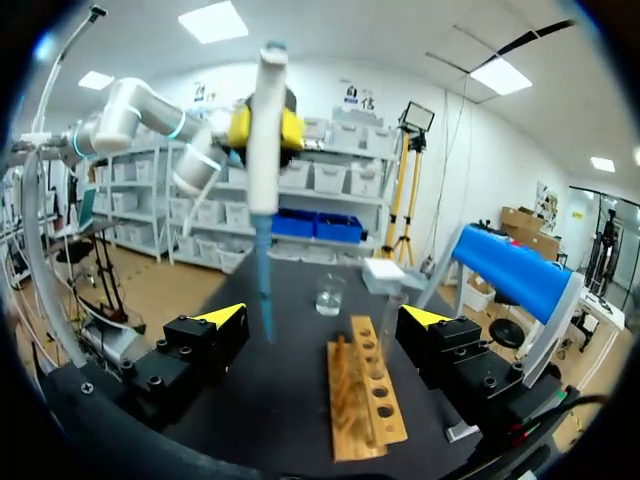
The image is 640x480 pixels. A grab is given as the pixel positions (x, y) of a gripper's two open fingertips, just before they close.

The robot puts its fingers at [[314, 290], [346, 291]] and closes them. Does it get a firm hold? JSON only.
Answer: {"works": true}

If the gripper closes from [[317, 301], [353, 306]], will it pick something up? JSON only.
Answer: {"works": false, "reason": "slips"}

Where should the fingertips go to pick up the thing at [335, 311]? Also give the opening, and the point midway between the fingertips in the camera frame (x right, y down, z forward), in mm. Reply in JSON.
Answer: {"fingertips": [[313, 289], [347, 294]], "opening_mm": 83, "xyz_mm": [14, 140, 494]}

